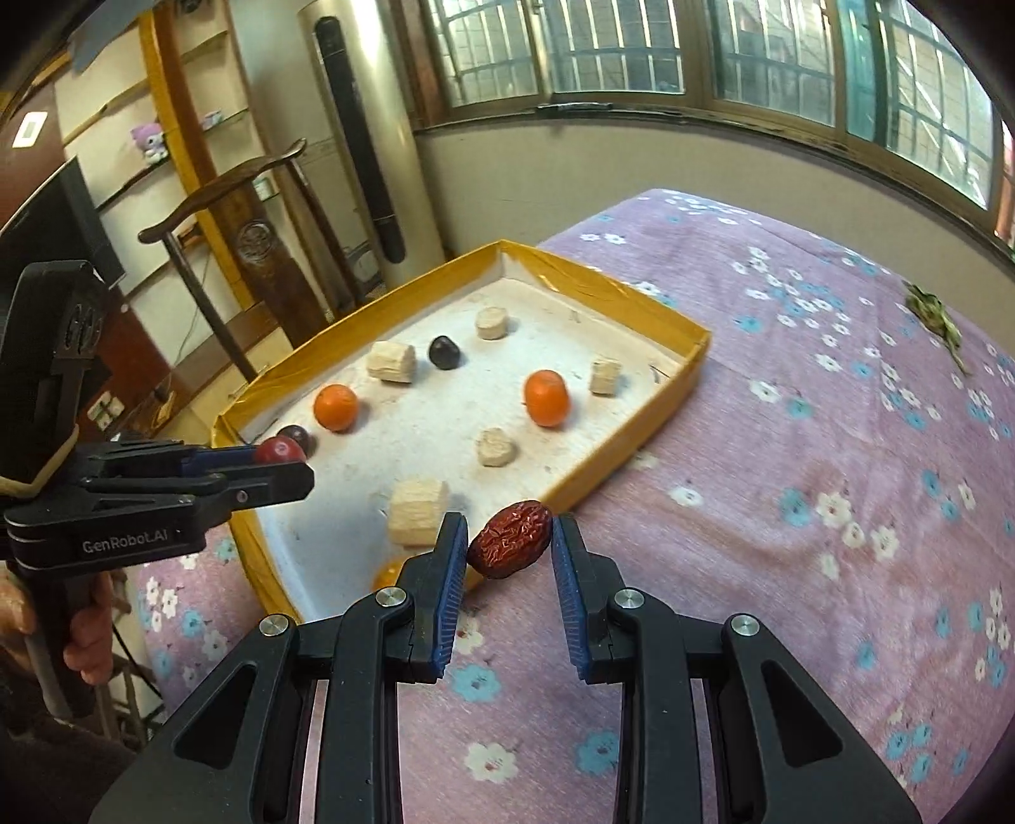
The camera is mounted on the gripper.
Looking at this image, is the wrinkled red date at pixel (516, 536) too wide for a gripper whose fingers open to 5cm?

No.

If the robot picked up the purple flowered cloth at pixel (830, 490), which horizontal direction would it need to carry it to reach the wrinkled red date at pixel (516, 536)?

left

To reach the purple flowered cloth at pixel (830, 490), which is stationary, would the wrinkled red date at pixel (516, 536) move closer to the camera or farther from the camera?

farther

